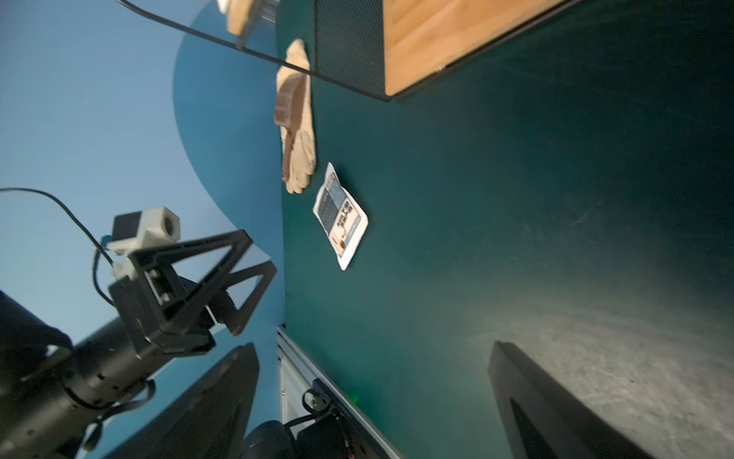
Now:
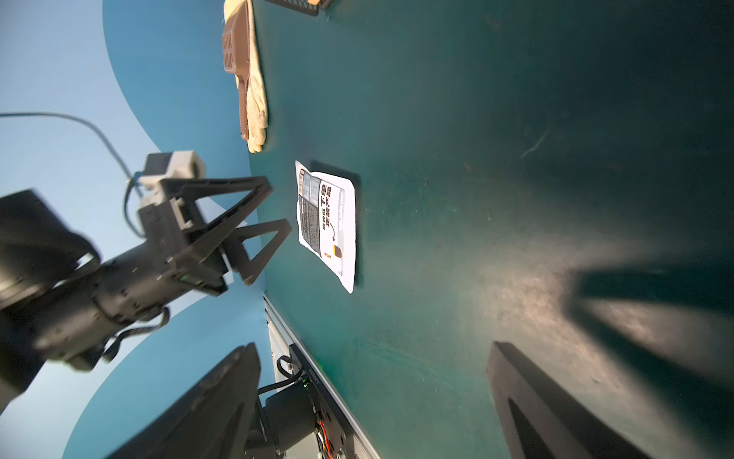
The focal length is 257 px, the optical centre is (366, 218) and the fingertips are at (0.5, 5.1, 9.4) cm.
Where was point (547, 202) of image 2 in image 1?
[591, 257]
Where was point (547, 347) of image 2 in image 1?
[593, 359]
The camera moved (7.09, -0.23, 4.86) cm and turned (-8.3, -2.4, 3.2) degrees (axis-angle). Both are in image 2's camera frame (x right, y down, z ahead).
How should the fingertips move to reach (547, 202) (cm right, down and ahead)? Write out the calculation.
Same point in image 1: (591, 257)
Lens distortion: small
With the camera's turn undone = (591, 257) rotated by (8.3, 2.4, -3.2) degrees = (610, 207)
Shift in x = 610 − 547 = 63 px
Pixels from centre = 610 − 366 = 244 px
Depth = (focal length × move right − pixels from centre × move ahead) ÷ shift = (257 × 7.09 − 244 × 4.86) ÷ 63 = (1822.13 − 1185.84) ÷ 63 = 636.29 ÷ 63 = 10.1 cm
Right of the camera = (x − centre x) × depth ÷ focal length = (547 − 366) × 10.1 ÷ 257 = 7.1 cm
Down from the camera = (y − centre y) × depth ÷ focal length = (202 − 218) × 10.1 ÷ 257 = -0.6 cm
Offset = (right, down, depth) − fingertips = (7.1, -0.6, 10.1) − (0.5, 5.1, 9.4) = (6.6, -5.7, 0.7) cm
If I closed now, would that point be between the fingertips? no
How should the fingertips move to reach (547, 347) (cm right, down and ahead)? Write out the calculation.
Same point in image 1: (593, 359)
Lens distortion: small
With the camera's turn undone = (593, 359) rotated by (8.3, 2.4, -3.2) degrees = (604, 306)
Shift in x = 604 − 547 = 57 px
Pixels from centre = 604 − 366 = 238 px
Depth = (focal length × move right − pixels from centre × move ahead) ÷ shift = (257 × 7.09 − 238 × 4.86) ÷ 57 = (1822.13 − 1156.68) ÷ 57 = 665.45 ÷ 57 = 11.7 cm
Right of the camera ≈ 8.3 cm
Down from the camera ≈ 5.4 cm
Offset = (right, down, depth) − fingertips = (8.3, 5.4, 11.7) − (0.5, 5.1, 9.4) = (7.8, 0.3, 2.3) cm
If I closed now, would that point be between the fingertips? no
